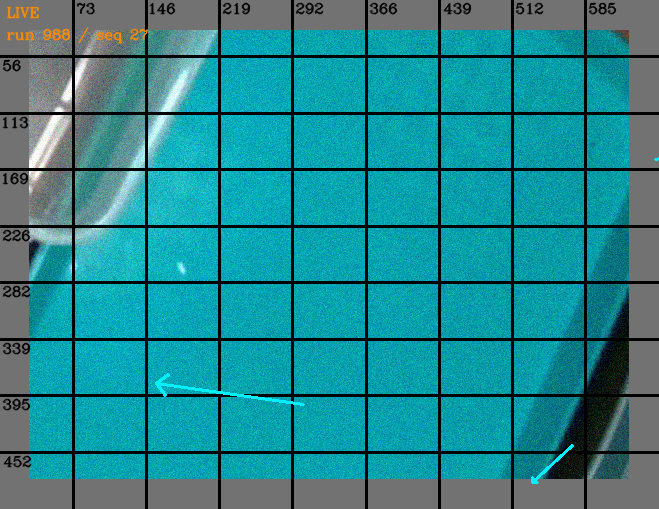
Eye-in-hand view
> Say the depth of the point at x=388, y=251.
Somewhere near 16.7 inches.
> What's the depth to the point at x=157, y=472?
14.6 inches.
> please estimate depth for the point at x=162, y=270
The depth is 14.3 inches.
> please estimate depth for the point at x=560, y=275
19.0 inches, roughly.
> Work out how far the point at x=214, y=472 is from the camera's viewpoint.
Close to 15.2 inches.
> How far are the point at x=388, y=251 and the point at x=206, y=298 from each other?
Around 3.9 inches, point to point.
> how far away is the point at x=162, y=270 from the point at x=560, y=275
Roughly 9.0 inches in a straight line.
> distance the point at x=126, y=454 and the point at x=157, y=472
Around 0.7 inches.
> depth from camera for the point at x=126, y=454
Around 14.3 inches.
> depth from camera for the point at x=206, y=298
I'd say 14.8 inches.
